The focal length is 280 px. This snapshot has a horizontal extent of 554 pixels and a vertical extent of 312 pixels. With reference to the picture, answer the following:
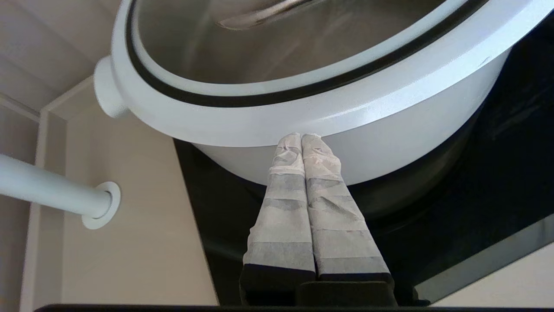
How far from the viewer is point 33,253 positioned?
0.307 m

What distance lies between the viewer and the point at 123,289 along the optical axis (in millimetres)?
274

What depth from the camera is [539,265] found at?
0.181m

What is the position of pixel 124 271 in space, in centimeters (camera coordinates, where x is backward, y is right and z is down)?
(-28.3, -15.3, 11.2)

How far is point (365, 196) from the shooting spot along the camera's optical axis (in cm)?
23.1

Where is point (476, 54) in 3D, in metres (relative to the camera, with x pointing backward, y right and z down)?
(-0.124, 0.088, -0.046)

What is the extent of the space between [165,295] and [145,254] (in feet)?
0.160

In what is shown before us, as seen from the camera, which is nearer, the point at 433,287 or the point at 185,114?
the point at 185,114

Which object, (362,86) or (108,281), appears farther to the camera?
(108,281)

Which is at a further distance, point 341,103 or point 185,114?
point 185,114

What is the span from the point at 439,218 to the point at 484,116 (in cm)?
9.2

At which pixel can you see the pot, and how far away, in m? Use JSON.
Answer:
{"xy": [389, 129], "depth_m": 0.166}

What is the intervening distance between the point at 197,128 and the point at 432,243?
7.11 inches

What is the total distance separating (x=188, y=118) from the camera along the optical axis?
163mm

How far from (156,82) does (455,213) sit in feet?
0.748

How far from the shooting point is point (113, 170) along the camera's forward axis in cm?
35.2

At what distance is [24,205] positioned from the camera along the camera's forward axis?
35.7 cm

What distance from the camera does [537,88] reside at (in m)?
0.218
